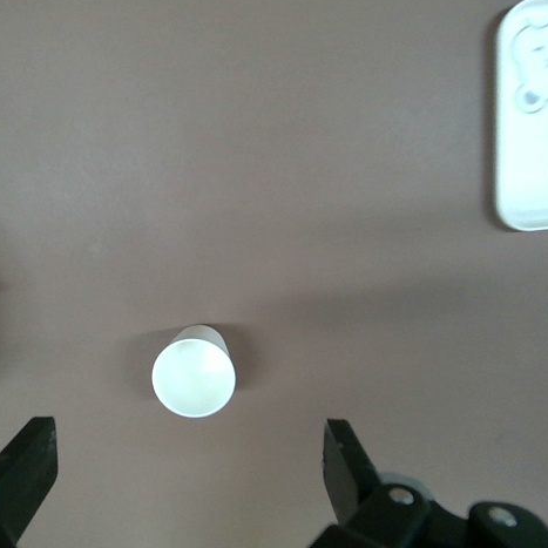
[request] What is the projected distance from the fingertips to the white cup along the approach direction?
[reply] 0.250 metres
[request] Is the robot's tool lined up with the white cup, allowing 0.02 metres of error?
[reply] no
